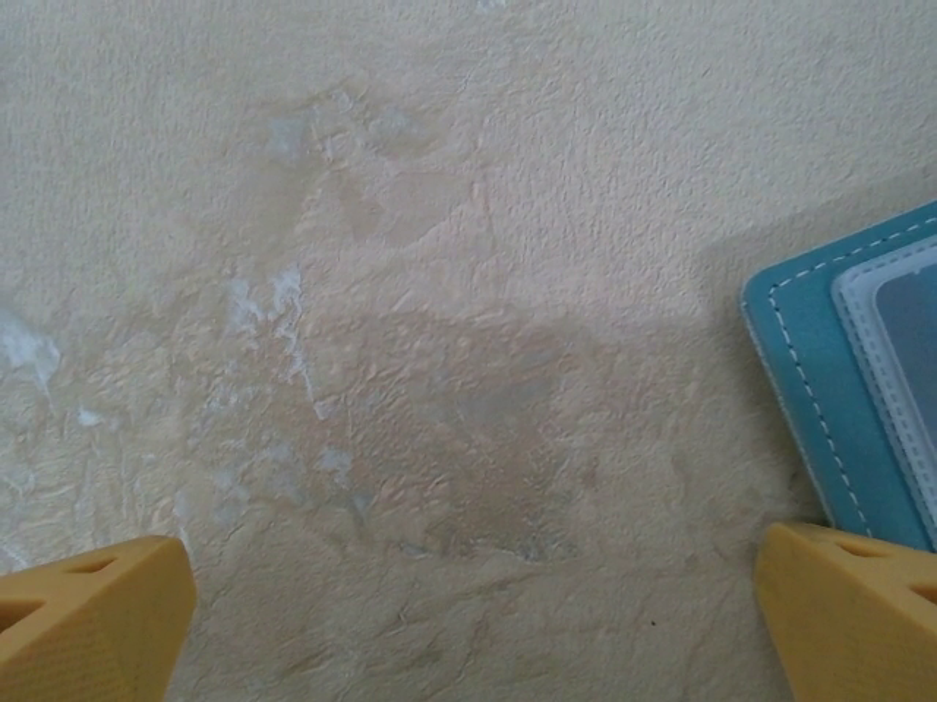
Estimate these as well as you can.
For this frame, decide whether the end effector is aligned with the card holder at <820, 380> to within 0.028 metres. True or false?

false

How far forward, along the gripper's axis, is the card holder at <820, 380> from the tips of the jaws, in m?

0.007 metres

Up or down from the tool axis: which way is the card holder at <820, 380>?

up

